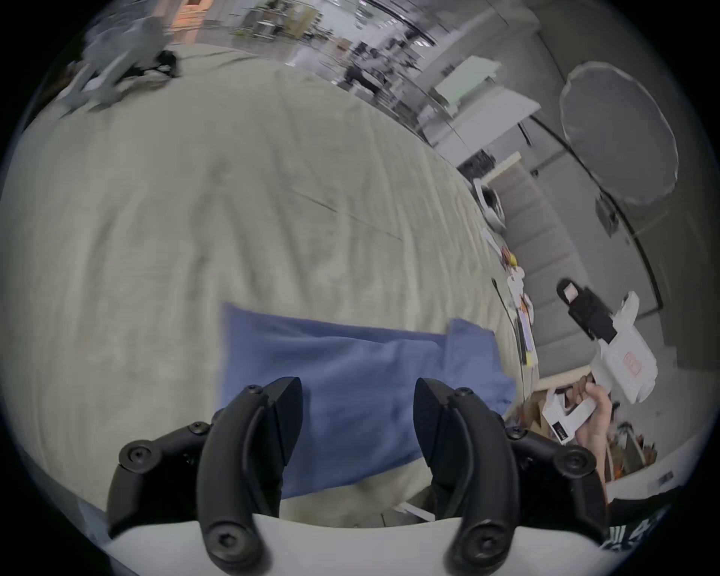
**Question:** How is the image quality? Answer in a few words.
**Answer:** Somewhat blurry, with fisheye distortion and dark corners

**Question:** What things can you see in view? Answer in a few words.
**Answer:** Folded blue cloth, pale tablecloth, black gripper fingers, a hand holding a white device

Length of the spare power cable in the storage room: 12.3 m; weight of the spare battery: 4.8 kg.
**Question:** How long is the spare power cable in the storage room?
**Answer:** The spare power cable is 12.3 m long.

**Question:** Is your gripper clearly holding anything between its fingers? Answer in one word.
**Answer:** No

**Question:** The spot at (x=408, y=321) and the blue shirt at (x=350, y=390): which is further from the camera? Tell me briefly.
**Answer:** My answer is the spot at (x=408, y=321).

